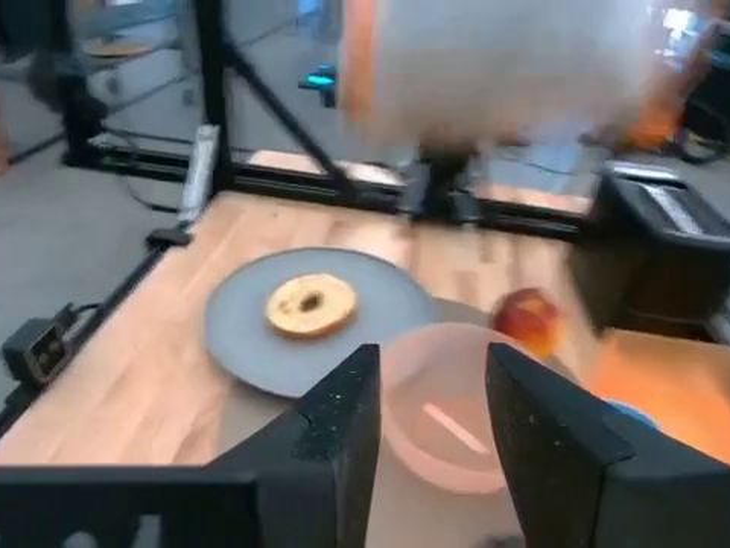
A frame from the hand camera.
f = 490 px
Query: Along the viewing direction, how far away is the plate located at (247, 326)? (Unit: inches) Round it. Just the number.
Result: 22
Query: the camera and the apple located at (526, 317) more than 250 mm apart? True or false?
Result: true
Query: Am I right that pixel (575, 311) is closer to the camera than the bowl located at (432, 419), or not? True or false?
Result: false
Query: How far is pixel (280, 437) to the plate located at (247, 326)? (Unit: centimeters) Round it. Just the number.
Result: 51
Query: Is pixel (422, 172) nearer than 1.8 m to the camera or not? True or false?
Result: true
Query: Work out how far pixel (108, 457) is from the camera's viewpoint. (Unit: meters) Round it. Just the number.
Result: 0.43
